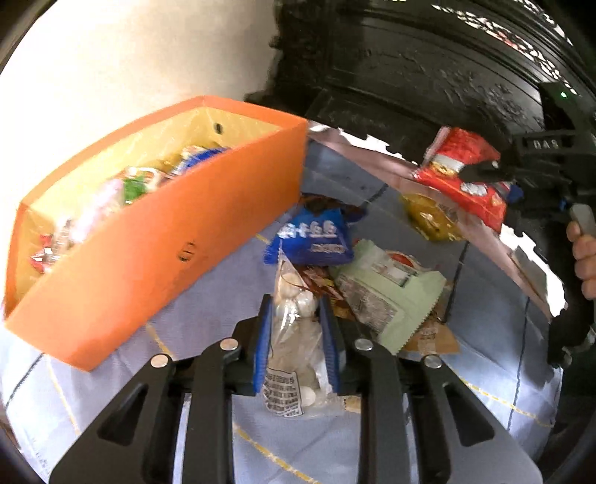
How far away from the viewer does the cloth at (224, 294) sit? about 195 mm
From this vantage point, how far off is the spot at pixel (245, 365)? about 71 mm
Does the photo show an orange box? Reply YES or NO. YES
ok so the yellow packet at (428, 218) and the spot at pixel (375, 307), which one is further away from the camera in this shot the yellow packet at (428, 218)
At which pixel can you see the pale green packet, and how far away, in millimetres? (387, 294), 186 mm
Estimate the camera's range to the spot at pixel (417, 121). about 298 mm
